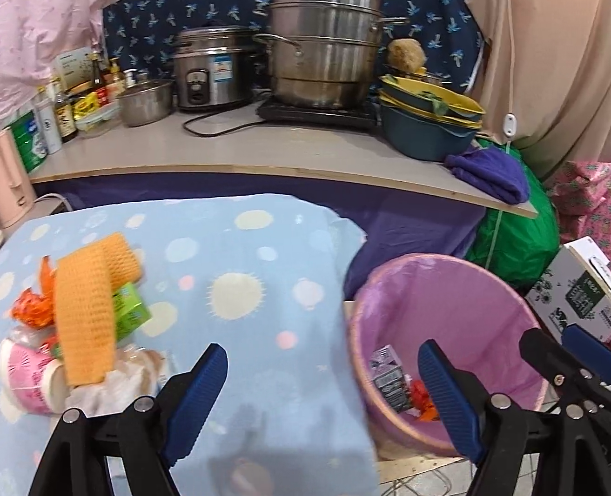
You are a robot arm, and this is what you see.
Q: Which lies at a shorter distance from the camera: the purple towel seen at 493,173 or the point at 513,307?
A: the point at 513,307
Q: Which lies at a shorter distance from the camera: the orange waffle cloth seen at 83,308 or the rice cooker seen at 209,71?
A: the orange waffle cloth
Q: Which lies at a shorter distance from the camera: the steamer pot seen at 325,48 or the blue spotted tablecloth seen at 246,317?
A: the blue spotted tablecloth
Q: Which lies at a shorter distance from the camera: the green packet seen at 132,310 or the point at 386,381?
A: the green packet seen at 132,310
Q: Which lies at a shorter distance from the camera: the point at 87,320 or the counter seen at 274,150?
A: the point at 87,320
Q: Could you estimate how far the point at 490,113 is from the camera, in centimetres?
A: 71.6 centimetres
